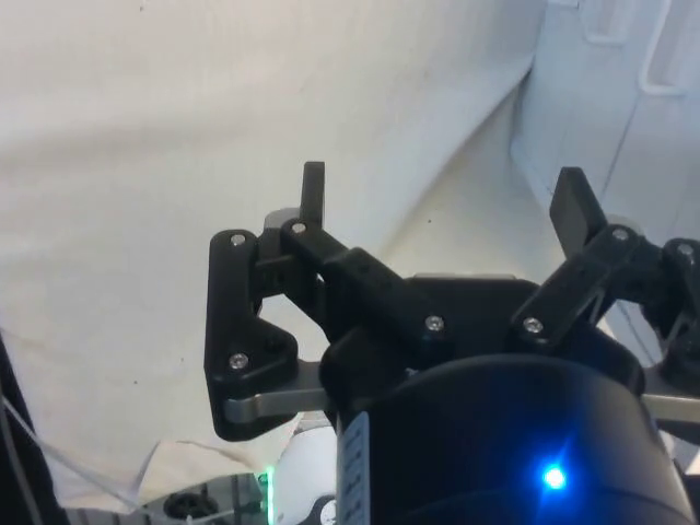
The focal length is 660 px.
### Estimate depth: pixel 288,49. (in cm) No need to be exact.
around 53 cm

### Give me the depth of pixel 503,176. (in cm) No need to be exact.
around 61 cm

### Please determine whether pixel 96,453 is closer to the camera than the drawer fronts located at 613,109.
no

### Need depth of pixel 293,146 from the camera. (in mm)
around 579 mm

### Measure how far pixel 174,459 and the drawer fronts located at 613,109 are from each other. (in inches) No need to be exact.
around 25 in

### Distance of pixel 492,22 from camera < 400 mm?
no

